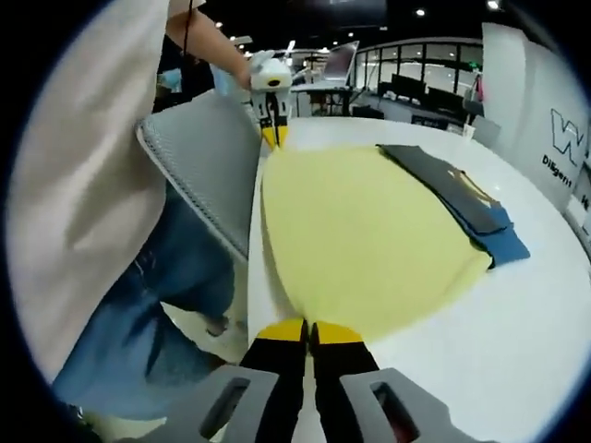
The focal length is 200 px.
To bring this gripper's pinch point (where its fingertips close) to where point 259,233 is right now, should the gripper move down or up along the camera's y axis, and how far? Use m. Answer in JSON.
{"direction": "up", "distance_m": 0.054}

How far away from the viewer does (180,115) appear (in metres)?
0.17

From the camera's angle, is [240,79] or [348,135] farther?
[348,135]

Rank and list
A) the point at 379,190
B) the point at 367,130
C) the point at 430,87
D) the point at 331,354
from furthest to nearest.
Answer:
the point at 430,87, the point at 367,130, the point at 379,190, the point at 331,354

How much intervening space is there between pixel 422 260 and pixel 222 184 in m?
0.24

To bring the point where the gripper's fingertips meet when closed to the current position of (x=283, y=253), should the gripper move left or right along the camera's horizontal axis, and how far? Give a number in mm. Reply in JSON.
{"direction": "left", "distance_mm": 34}

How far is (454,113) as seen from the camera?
1802 millimetres

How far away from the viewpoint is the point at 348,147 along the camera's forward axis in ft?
1.30

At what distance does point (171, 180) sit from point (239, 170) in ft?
0.49

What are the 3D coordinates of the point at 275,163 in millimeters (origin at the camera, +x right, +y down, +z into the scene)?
(-54, -119, 327)

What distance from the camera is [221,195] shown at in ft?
0.67

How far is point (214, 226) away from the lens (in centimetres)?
18.3

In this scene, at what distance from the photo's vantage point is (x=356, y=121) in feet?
2.07

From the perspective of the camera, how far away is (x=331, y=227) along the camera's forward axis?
21.1 centimetres

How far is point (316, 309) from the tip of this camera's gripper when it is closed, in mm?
16

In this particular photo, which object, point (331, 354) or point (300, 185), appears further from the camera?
point (300, 185)

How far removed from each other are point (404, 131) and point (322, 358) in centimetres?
73.0

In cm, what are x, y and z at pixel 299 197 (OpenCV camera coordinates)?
(-0.9, -4.4, 25.4)

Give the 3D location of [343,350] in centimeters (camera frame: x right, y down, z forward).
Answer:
(1.6, 5.2, 7.3)

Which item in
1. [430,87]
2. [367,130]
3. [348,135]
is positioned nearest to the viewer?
[348,135]

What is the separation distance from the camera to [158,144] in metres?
0.12

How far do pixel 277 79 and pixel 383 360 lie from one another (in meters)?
0.41

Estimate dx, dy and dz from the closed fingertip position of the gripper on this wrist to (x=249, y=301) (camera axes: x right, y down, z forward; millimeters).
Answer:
(-58, 3, 24)

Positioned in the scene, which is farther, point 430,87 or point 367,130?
point 430,87

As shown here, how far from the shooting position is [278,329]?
91mm

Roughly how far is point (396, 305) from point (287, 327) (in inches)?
3.82

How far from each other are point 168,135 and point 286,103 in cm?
26.8
